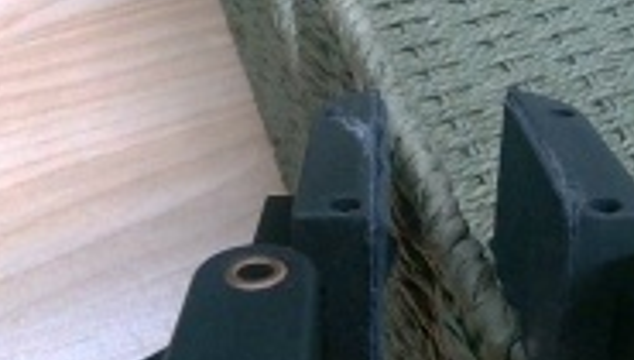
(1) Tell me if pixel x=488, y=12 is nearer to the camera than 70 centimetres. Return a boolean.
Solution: true
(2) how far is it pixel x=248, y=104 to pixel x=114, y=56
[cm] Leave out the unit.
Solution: 5.0
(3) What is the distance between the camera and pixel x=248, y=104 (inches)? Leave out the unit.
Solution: 9.8
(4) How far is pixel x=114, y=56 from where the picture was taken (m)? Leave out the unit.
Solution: 0.258
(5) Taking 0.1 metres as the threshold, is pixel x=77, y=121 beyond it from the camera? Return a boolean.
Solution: true
